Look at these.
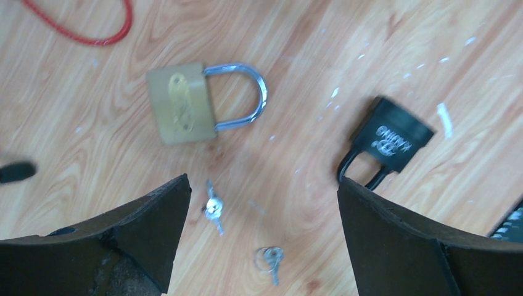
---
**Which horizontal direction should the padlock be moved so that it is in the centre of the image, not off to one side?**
right

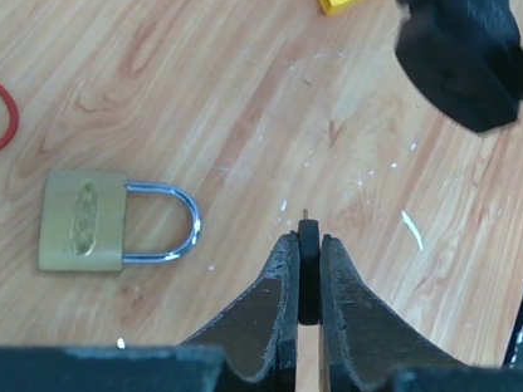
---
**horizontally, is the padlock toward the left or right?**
left

